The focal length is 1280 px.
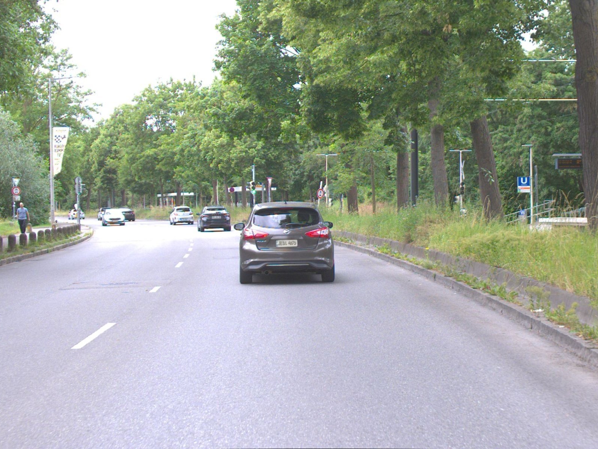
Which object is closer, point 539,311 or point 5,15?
point 539,311

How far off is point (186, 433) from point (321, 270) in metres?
14.2

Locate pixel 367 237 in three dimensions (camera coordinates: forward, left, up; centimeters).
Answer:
(4247, -227, -41)

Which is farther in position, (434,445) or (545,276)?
(545,276)

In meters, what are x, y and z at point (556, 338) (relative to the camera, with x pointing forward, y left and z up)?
(13.99, -2.82, -1.24)

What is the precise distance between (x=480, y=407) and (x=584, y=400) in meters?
0.90

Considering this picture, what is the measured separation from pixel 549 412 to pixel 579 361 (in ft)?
9.78

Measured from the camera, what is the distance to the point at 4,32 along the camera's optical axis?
32789mm

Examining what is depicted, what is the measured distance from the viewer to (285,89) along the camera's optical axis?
5823 cm

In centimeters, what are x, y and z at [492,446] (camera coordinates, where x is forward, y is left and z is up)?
(816, -123, -140)

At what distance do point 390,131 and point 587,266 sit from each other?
37.9 metres

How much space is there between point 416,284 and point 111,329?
29.3 feet

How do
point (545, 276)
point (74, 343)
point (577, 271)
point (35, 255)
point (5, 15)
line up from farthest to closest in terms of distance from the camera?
point (35, 255) > point (5, 15) > point (545, 276) > point (577, 271) > point (74, 343)

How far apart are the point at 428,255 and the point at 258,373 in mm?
17706

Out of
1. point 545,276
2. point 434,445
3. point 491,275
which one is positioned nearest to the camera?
point 434,445

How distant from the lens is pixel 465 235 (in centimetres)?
2616

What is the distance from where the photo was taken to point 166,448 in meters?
8.10

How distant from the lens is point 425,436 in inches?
333

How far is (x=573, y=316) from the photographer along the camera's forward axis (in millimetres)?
13819

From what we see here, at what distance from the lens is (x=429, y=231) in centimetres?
2996

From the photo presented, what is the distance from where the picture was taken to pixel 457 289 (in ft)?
72.5

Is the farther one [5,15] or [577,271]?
[5,15]

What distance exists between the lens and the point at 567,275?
16291 millimetres
